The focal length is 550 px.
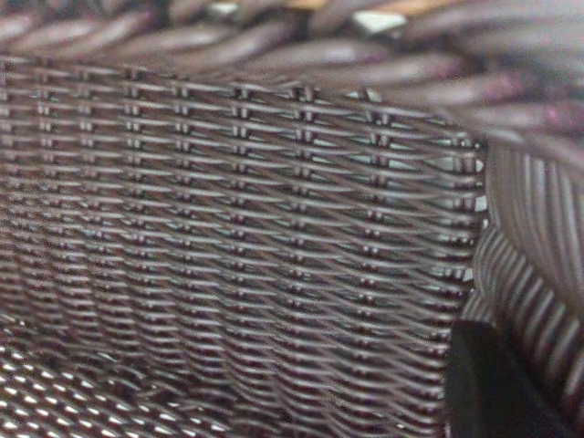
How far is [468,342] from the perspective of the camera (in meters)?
0.113

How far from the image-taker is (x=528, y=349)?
0.112m

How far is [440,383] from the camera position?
18.4 centimetres

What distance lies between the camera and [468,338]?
0.114 metres

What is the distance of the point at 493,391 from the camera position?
0.095 metres

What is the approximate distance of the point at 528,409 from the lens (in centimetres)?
9.0

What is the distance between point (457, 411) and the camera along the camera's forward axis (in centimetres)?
11.5
